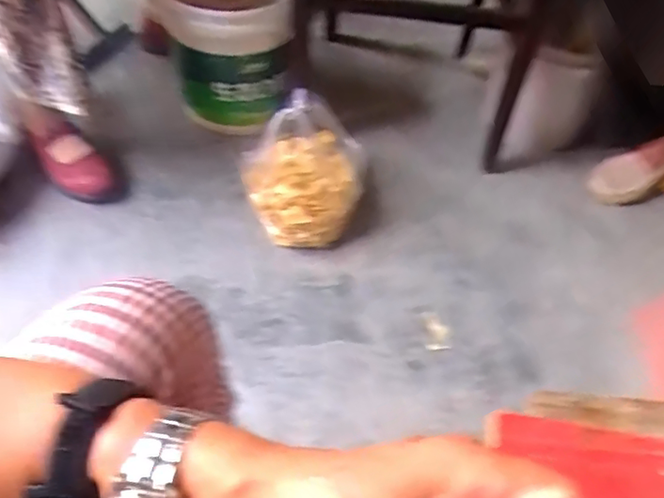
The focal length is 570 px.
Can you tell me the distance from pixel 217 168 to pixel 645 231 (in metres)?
0.753

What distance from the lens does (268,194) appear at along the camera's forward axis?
35.85 inches

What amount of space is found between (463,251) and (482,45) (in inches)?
24.57

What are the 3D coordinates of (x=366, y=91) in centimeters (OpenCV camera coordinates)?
(7.3, -33.3, 120.2)

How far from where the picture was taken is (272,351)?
0.813 meters

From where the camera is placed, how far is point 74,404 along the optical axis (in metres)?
0.254

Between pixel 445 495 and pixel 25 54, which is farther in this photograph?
pixel 25 54

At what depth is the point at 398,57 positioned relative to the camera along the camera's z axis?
127.7cm

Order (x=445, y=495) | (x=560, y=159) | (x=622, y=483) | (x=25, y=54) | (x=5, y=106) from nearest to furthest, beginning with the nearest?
(x=445, y=495) → (x=622, y=483) → (x=25, y=54) → (x=5, y=106) → (x=560, y=159)

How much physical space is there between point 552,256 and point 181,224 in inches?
23.32

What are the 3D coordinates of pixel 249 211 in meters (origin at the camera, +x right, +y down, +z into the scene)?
(-0.134, -0.061, 0.928)

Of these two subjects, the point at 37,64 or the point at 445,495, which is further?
the point at 37,64

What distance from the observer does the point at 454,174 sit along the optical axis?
1.066 metres

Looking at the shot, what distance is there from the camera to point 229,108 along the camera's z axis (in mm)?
1037

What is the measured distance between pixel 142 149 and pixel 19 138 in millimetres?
219

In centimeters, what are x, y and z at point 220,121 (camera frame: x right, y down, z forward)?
(-21.1, -24.1, 107.6)

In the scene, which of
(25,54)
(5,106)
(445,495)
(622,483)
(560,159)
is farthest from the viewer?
(560,159)

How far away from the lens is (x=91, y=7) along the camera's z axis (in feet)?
4.444

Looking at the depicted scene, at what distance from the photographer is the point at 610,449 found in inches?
12.05

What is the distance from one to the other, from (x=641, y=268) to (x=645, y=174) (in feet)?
0.614

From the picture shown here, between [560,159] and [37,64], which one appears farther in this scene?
[560,159]

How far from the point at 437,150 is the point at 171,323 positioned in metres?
0.823

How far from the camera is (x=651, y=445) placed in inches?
12.26
